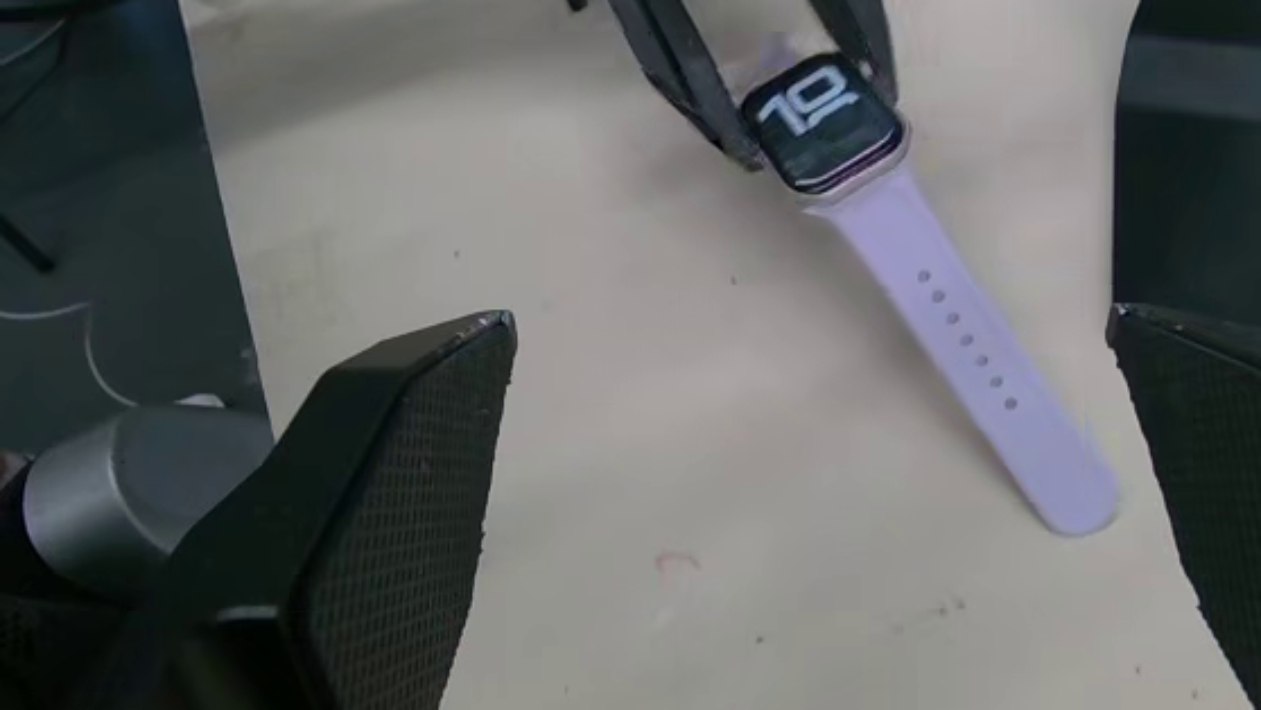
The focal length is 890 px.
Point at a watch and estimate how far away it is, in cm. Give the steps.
Location: (830, 136)
Edge pixels: (783, 72), (1116, 506)
Span in pixels = √((1116 - 783)² + (506 - 72)²) = 547 px
Physical span ≈ 13.8 cm
Distance from the camera = focal length × physical span / span in pixels = 890 × 13.8 / 547 = 22.5 cm
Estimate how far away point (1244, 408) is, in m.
0.077
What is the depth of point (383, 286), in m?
0.279
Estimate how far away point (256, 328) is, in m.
0.272
